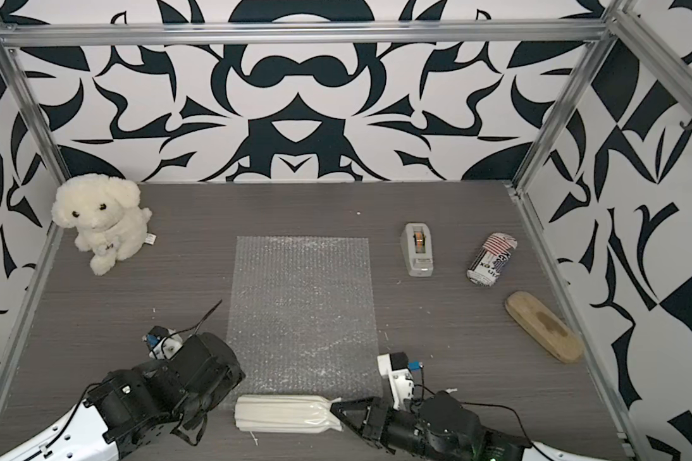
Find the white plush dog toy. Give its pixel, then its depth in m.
(112, 224), 0.992 m
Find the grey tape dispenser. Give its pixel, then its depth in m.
(418, 239), 1.055 m
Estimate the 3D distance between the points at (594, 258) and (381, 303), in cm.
45.9
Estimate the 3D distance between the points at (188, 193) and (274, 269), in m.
0.37
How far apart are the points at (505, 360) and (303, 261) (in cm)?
44.6
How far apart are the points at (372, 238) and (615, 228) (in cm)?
47.6
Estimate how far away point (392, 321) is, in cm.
98.4
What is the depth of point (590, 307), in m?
1.02
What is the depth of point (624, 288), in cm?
91.8
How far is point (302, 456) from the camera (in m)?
0.83
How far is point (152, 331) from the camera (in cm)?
72.6
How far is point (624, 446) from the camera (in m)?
0.84
